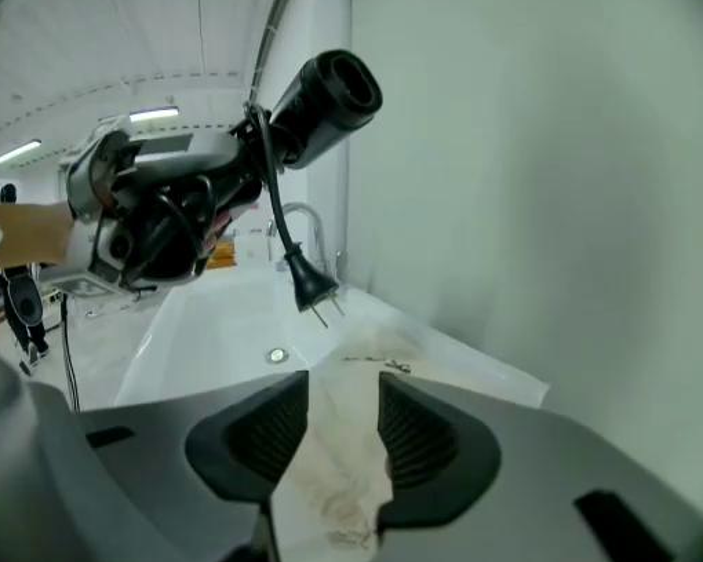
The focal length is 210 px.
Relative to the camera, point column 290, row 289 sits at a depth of 0.663m.
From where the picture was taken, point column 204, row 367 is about 0.430m away.
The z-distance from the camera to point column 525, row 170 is 0.274m.
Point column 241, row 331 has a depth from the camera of 0.641m.
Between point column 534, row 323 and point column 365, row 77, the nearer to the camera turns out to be point column 365, row 77.
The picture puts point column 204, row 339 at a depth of 0.531m.
